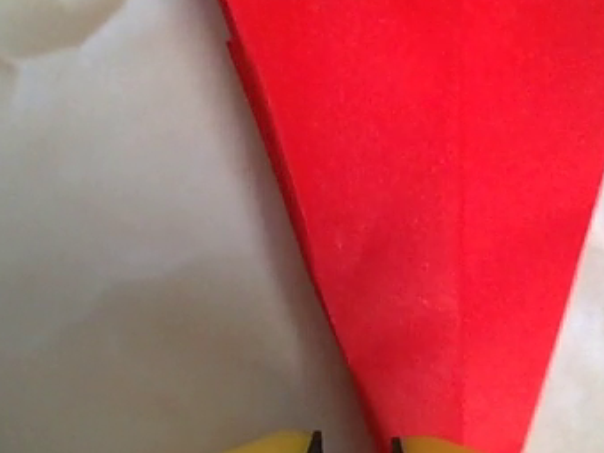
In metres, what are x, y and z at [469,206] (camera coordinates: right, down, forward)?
(0.026, -0.003, 0.107)

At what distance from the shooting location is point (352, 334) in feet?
0.326

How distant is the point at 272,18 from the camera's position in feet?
0.302

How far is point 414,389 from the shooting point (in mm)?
104

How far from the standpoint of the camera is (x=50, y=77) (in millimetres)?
83

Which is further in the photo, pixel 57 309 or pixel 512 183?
pixel 512 183

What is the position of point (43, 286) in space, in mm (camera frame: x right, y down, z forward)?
(-30, 7, 84)

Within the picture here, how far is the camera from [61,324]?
86mm

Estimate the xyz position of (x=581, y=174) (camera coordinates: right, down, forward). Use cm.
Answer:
(4.8, -0.9, 11.6)

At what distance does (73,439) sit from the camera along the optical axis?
87 millimetres

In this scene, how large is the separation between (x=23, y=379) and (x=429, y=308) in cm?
5.5

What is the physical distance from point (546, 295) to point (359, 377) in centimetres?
3.7

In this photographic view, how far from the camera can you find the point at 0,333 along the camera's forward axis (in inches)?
3.27

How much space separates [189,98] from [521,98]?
0.175 feet

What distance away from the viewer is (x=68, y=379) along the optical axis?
0.086 meters

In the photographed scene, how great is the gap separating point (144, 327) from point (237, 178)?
0.073 feet

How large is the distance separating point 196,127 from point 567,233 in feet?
0.213

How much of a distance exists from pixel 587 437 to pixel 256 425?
0.211ft

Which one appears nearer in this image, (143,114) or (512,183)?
(143,114)

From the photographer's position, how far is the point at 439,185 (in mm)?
104
